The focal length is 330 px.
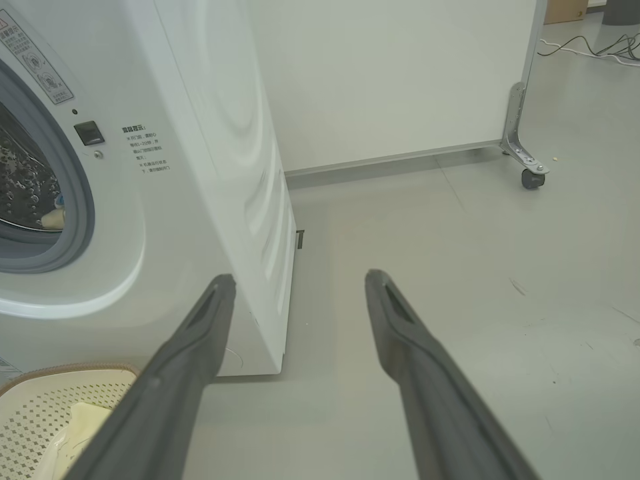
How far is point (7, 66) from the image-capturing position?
264 mm

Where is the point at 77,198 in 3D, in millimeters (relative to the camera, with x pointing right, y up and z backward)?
(-274, 47, -350)

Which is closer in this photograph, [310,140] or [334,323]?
[334,323]

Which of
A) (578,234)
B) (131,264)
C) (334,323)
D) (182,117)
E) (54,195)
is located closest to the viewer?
(182,117)

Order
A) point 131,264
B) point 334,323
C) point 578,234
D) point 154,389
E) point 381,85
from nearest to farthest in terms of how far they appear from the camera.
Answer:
point 154,389 < point 131,264 < point 334,323 < point 578,234 < point 381,85

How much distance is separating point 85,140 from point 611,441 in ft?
2.426

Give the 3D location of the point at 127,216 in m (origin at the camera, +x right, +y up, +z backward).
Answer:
(-0.223, 0.027, -0.365)

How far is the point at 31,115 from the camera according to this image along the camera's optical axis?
0.946ft

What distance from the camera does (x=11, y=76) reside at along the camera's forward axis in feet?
0.882

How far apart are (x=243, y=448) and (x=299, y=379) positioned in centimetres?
13.7

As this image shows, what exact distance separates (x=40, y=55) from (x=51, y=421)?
59.5 cm

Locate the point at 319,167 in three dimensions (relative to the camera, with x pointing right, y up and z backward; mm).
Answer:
(-2, 221, -1004)

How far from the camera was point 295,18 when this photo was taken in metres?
0.743

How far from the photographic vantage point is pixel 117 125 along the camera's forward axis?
0.281 metres

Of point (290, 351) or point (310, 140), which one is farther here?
point (310, 140)

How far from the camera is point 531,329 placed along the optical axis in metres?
0.591

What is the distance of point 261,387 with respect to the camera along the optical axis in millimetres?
569

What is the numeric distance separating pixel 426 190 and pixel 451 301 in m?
0.401

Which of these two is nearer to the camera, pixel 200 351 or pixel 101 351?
pixel 200 351

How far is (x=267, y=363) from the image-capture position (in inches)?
21.02

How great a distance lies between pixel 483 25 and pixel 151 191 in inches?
33.52

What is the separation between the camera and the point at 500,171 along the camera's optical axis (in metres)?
0.977

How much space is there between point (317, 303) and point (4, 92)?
1.896 feet
